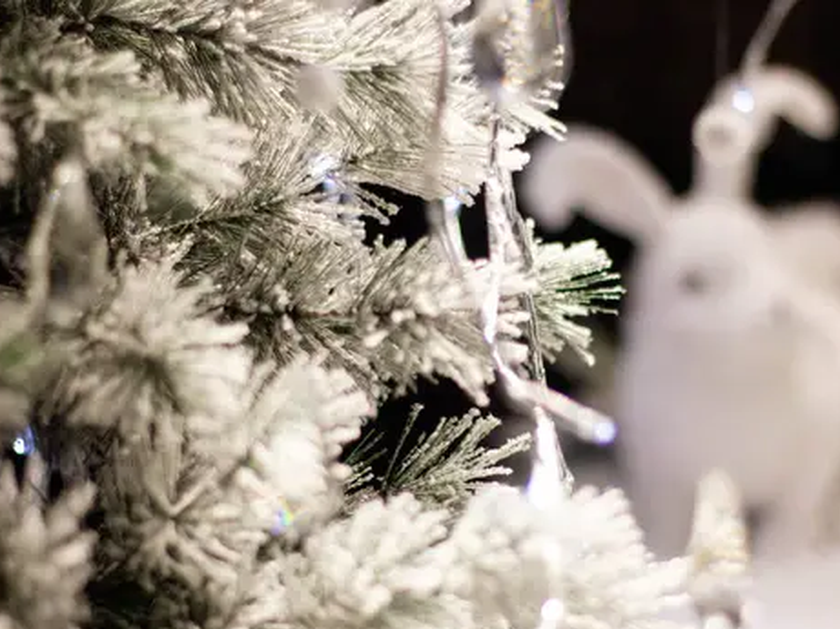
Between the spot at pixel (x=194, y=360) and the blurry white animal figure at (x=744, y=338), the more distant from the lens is the blurry white animal figure at (x=744, y=338).
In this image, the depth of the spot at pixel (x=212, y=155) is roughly 1.04 m.
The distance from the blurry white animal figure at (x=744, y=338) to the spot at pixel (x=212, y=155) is 1.06 m.
